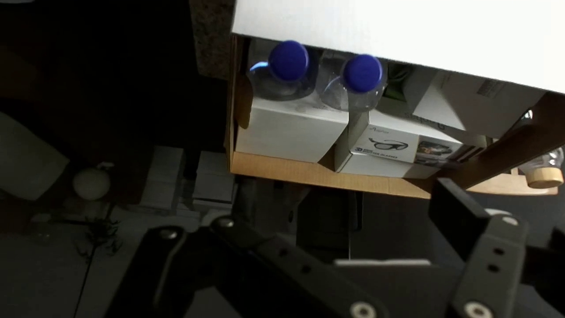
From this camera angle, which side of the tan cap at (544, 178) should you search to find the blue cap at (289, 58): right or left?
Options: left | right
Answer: left
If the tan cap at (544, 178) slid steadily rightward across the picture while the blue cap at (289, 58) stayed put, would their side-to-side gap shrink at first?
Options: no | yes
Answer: no
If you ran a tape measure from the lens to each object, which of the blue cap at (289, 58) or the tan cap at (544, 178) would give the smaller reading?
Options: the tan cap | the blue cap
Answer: the blue cap
